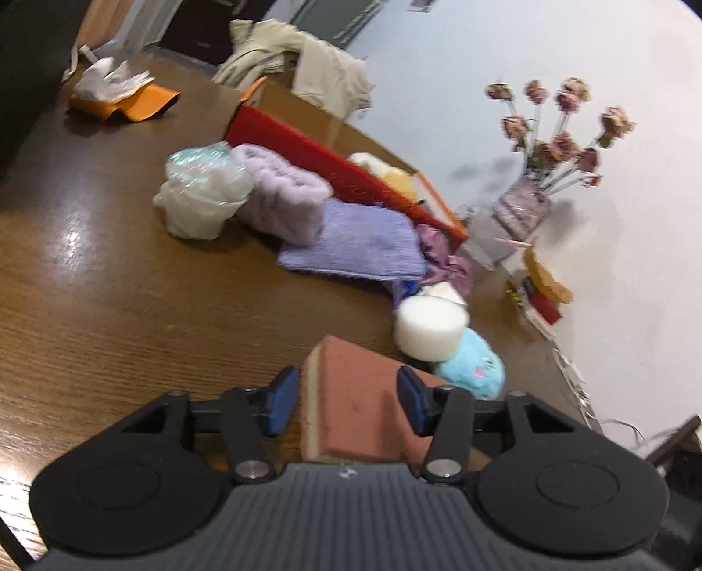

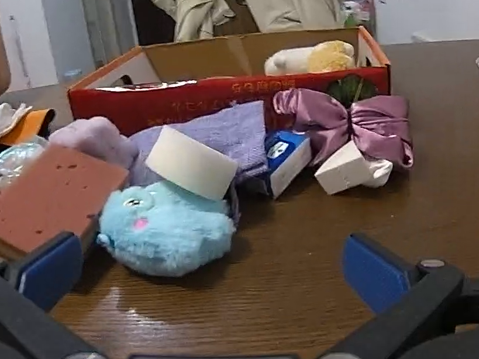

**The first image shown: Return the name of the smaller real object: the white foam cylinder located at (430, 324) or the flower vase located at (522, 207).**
The white foam cylinder

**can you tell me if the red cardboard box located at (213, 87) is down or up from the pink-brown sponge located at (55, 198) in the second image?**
Up

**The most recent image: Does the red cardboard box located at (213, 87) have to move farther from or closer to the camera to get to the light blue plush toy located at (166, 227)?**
Closer

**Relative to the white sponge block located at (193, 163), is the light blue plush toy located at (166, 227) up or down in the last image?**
Down

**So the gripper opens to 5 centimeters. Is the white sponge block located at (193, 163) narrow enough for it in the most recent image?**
Yes

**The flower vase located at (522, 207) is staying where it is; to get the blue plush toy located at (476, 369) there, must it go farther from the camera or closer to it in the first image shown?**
Farther

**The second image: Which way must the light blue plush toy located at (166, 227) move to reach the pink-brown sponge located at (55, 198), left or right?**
Left

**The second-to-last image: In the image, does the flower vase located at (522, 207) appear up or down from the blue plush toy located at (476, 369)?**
Up

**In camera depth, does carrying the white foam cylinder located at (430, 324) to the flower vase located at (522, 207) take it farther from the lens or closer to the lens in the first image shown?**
Farther

